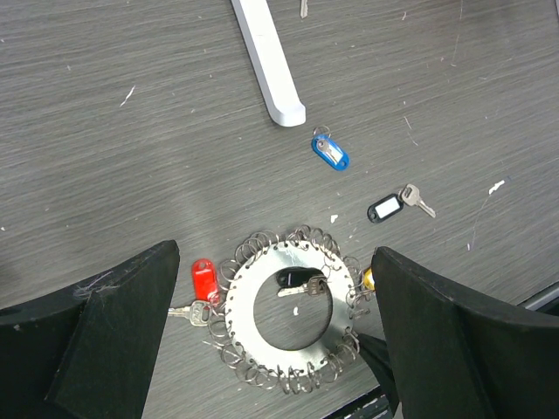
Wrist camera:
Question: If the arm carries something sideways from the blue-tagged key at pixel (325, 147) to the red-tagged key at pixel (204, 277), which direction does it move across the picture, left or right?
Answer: Left

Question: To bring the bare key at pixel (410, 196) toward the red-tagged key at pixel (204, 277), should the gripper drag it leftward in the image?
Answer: Yes

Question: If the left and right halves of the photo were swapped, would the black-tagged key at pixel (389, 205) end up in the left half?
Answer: Yes

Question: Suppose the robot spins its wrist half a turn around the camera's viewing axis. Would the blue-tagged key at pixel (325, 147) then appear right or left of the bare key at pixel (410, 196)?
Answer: Right

